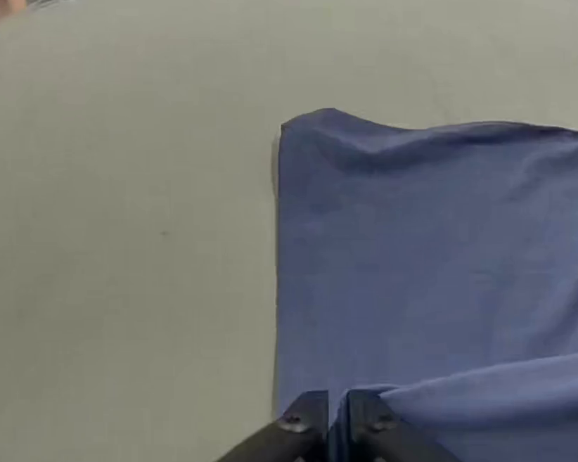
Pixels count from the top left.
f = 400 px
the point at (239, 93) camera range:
0.364 metres
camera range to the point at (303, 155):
0.289 metres
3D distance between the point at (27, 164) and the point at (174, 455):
0.302 metres
